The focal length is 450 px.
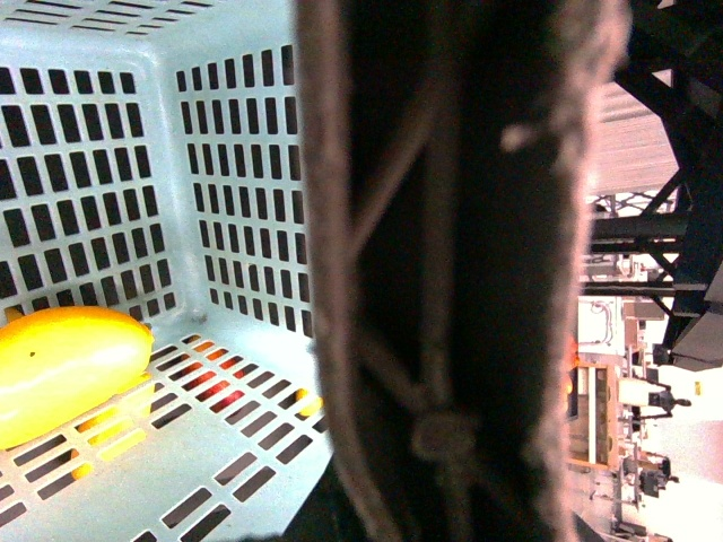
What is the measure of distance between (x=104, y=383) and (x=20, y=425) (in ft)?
0.14

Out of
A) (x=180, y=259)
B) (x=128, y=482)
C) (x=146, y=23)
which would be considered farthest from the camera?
(x=180, y=259)

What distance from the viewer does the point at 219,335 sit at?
325mm

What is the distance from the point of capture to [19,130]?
0.799 feet

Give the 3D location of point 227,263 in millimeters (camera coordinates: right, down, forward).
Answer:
(-93, -9, 313)

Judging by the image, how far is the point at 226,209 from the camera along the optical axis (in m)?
0.30

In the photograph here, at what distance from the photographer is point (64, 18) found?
0.721 ft

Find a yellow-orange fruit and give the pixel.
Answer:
(68, 368)

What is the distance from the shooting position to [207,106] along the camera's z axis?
0.896ft

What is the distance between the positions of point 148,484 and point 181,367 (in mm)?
239

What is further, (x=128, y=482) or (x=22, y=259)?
(x=22, y=259)

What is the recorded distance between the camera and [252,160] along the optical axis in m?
0.27

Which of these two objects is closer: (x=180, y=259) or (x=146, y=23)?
(x=146, y=23)

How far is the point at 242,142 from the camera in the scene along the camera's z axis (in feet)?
0.88

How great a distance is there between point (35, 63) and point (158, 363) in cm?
18.8

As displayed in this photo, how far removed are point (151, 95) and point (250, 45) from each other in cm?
8.5

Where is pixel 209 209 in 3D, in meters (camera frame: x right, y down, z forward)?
(-0.103, -0.046, 0.307)

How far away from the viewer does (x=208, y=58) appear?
25.8 cm
